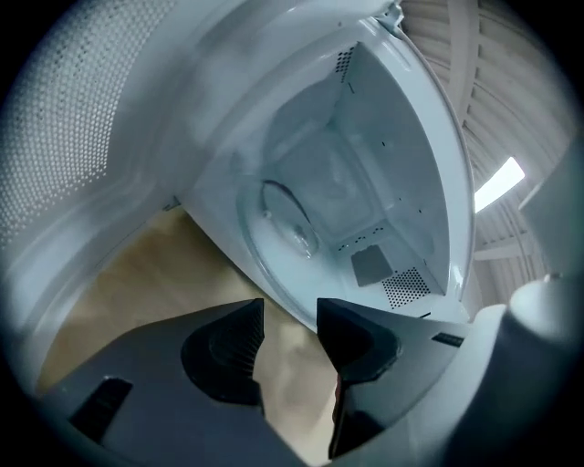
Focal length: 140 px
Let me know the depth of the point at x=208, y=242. approx. 152 millimeters
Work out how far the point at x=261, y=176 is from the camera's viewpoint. approx. 242 millimeters
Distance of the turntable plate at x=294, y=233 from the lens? approx. 254 millimeters
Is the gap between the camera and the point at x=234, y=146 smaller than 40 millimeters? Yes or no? no
